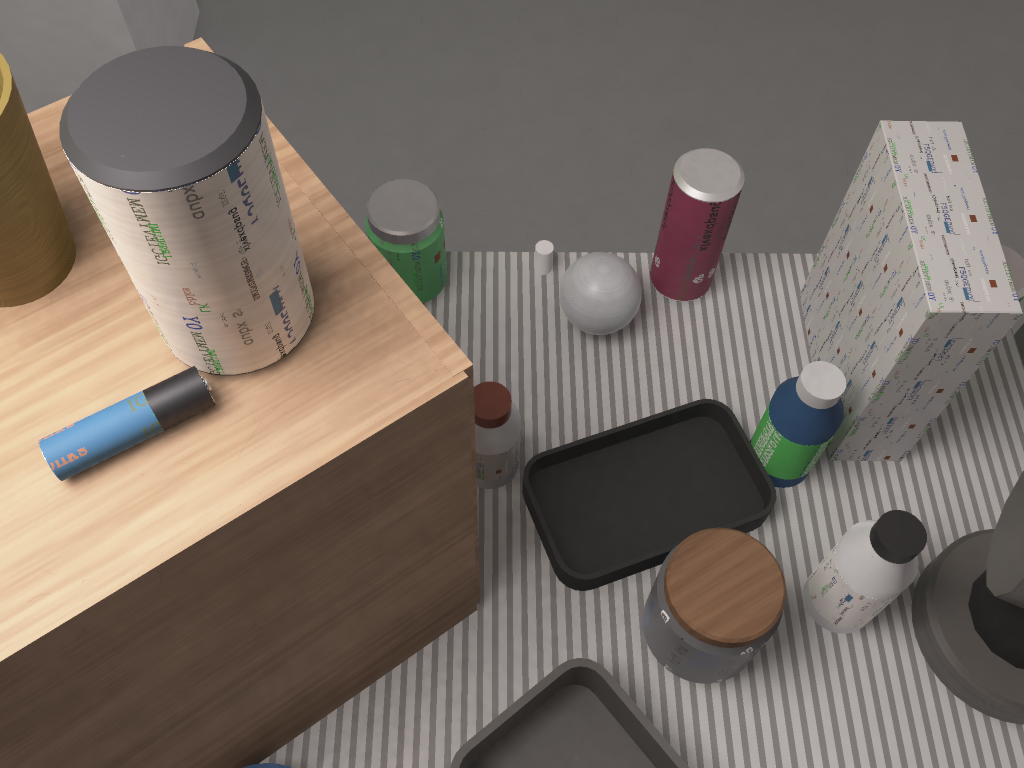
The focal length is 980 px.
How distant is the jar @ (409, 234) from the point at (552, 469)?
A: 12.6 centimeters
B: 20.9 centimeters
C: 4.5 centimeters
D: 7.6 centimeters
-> B
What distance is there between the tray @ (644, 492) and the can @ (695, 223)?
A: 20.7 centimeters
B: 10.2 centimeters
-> A
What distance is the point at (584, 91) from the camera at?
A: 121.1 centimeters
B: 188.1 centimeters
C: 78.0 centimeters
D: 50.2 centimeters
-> B
